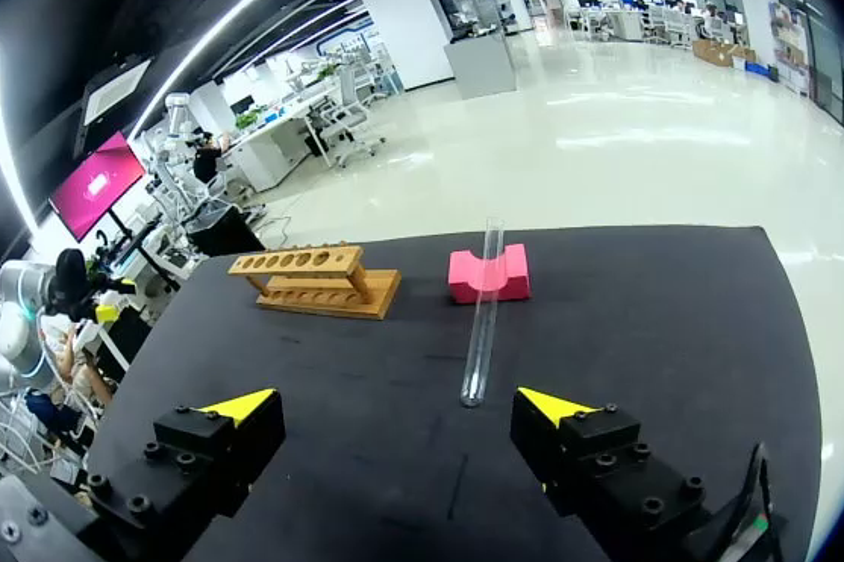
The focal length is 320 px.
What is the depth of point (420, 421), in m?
0.27
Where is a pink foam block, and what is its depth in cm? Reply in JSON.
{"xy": [467, 270], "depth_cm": 32.2}
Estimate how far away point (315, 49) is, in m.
5.08
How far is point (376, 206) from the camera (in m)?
2.29
